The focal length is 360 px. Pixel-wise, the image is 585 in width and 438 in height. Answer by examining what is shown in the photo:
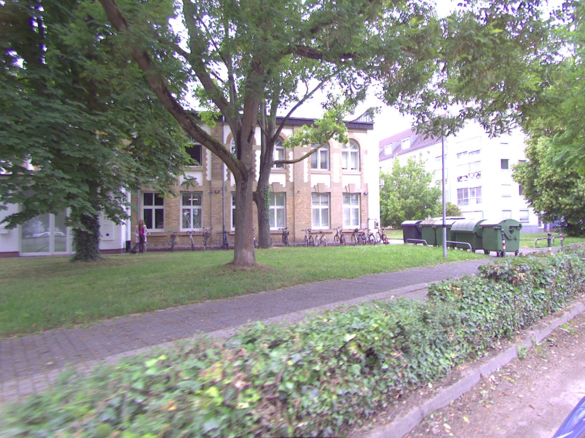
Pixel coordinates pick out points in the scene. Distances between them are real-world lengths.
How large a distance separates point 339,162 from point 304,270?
1473 cm

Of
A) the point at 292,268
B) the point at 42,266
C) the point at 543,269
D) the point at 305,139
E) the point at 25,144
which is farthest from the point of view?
the point at 305,139

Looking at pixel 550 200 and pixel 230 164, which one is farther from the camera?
pixel 550 200

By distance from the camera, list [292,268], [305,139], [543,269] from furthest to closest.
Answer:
[305,139], [292,268], [543,269]

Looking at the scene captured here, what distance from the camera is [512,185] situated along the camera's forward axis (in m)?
43.4

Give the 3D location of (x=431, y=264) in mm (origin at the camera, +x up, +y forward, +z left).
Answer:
(-1307, 10717, -4170)

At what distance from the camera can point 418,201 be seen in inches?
1445

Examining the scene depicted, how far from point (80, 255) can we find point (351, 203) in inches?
633

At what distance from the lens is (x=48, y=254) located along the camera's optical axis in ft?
59.1

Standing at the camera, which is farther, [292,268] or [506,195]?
[506,195]

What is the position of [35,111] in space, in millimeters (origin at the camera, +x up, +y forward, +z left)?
(2498, 9007, 6212)

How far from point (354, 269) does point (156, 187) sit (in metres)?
9.15

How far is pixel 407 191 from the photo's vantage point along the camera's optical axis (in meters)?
38.1

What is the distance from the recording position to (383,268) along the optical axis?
9.58 m

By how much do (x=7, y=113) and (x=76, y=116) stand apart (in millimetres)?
2367

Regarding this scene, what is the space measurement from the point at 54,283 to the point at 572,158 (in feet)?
59.8

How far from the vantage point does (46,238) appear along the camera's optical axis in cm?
1973

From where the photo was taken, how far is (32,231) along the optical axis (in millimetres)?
19585

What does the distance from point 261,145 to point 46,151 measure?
9.12m

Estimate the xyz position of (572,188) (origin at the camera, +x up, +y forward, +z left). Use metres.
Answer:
(2.25, 26.55, -21.13)

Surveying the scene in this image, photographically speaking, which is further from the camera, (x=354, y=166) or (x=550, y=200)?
(x=550, y=200)

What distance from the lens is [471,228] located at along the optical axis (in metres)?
14.8

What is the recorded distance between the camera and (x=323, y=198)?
23.8 metres
